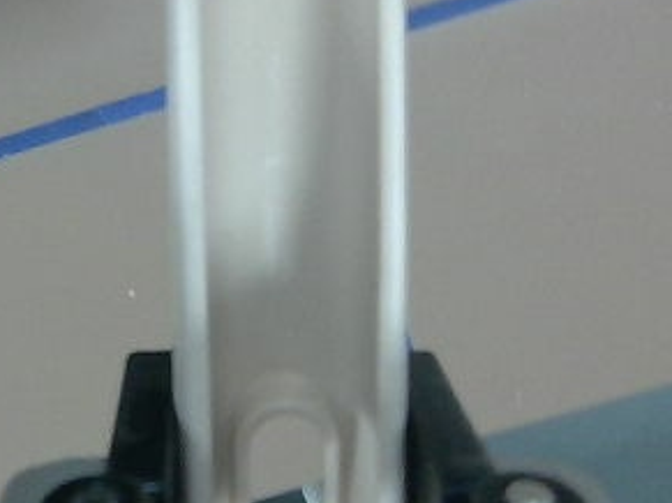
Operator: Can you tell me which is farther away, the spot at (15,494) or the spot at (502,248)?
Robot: the spot at (502,248)
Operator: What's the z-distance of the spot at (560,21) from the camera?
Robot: 44.0 centimeters
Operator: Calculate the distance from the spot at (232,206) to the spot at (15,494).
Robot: 4.7 centimeters
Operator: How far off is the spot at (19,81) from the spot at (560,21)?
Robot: 21.7 centimeters
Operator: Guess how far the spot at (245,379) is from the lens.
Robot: 14.5 centimeters
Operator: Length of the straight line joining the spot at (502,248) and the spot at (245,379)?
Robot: 36.5 centimeters
